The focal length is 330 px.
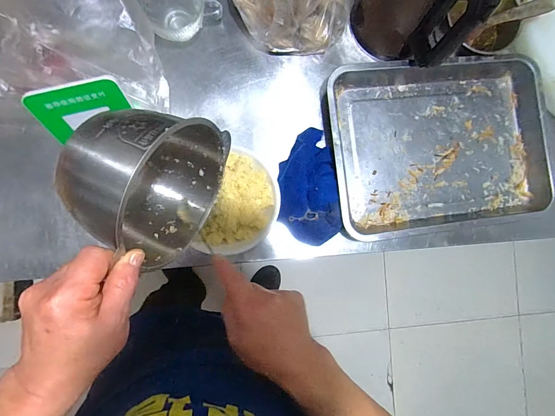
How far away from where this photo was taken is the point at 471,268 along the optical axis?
5.165 ft

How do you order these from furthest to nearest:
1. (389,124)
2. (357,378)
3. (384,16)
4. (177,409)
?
(357,378)
(389,124)
(384,16)
(177,409)

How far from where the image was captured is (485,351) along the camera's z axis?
1603 mm

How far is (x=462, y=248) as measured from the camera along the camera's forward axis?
5.252 ft

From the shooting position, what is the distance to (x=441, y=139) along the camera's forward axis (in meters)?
0.590

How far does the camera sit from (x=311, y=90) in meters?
0.586

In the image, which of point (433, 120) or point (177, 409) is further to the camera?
point (433, 120)

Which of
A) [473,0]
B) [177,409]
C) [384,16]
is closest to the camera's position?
[177,409]

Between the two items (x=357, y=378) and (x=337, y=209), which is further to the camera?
(x=357, y=378)

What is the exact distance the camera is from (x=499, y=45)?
22.80 inches

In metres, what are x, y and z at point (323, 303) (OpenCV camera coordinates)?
(0.221, 0.449, 1.542)

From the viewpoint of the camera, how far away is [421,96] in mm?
594

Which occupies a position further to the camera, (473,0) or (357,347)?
(357,347)

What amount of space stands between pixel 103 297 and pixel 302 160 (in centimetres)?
34.6

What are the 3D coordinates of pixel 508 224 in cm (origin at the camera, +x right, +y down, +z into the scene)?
(43.4, 3.1, 58.5)

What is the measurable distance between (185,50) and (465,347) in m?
1.872

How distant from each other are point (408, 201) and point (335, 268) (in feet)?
3.227

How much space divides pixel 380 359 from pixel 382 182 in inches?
44.91

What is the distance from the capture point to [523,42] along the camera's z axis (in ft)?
1.840

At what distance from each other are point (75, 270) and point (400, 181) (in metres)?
0.497

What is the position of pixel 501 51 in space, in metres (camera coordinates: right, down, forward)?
(0.412, -0.288, 0.573)

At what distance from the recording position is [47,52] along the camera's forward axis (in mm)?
466

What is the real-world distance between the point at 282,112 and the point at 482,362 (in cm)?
176.1
